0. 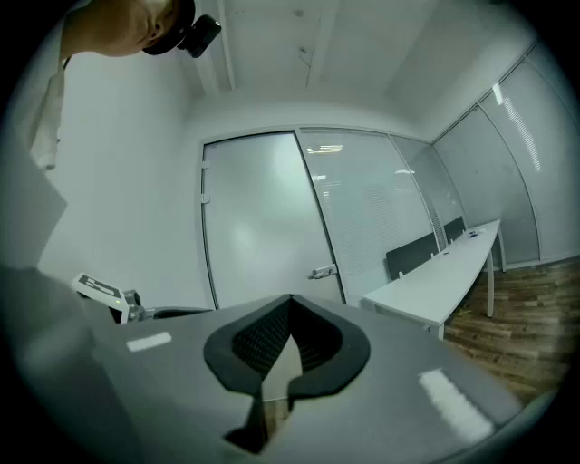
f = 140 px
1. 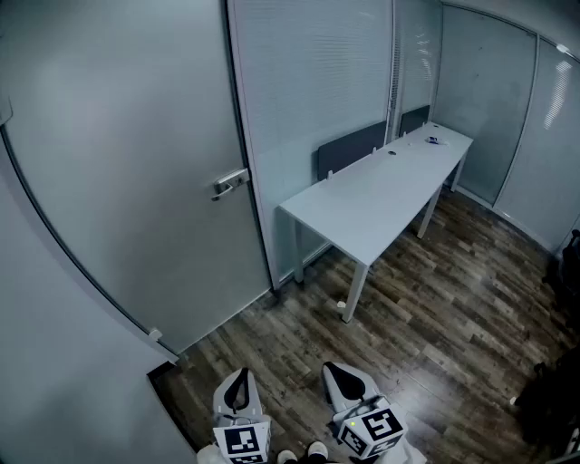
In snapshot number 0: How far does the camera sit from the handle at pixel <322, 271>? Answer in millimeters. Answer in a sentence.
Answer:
The distance between the lens and the handle at pixel <322, 271> is 911 millimeters.
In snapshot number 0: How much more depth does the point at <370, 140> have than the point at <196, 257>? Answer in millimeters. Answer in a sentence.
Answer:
From the viewpoint, the point at <370, 140> is farther than the point at <196, 257> by approximately 454 millimeters.
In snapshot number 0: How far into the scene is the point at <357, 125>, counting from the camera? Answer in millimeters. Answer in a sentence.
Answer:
The point at <357, 125> has a depth from the camera of 1293 millimeters.
